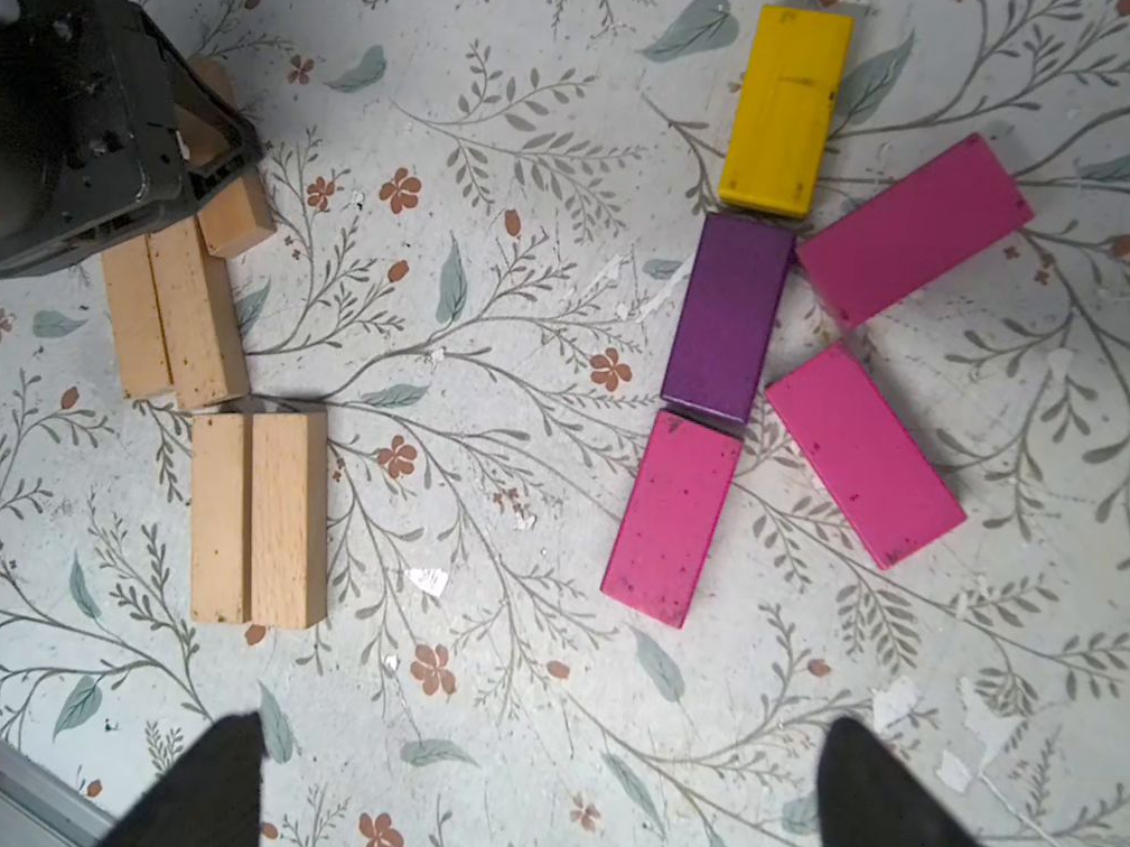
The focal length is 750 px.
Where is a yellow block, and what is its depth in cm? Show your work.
Location: (787, 112)
Edge pixels: (739, 99), (831, 121)
Span in the image = sqrt((831 - 739)^2 + (121 - 99)^2) = 95 px
Actual span ≈ 2.9 cm
Depth = focal length * actual span / span in the image = 750 * 2.9 / 95 = 22.9 cm
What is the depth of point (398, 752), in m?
0.284
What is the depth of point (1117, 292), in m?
0.223
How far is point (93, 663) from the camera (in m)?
0.328
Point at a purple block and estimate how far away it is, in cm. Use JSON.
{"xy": [726, 319], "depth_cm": 24.3}
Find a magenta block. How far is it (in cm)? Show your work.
Location: (670, 521)
Edge pixels: (640, 611), (702, 425)
Span in the image = sqrt((702 - 640)^2 + (611 - 425)^2) = 196 px
Actual span ≈ 6.0 cm
Depth = focal length * actual span / span in the image = 750 * 6.0 / 196 = 23.0 cm
